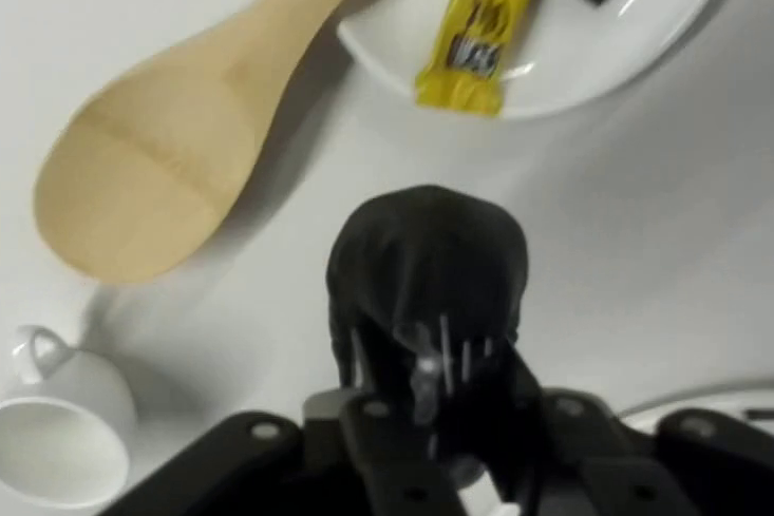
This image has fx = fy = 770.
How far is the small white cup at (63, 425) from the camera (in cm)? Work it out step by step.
Physical span ≈ 6.6 cm
Opposite edges: (32, 501), (94, 354)
Span in pixels = sqrt((94 - 32)^2 + (501 - 354)^2) = 160 px
Depth = focal length * physical span / span in pixels = 770 * 6.6 / 160 = 31.8 cm
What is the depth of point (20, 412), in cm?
32.2
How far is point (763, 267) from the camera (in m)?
0.29
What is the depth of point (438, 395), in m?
0.15
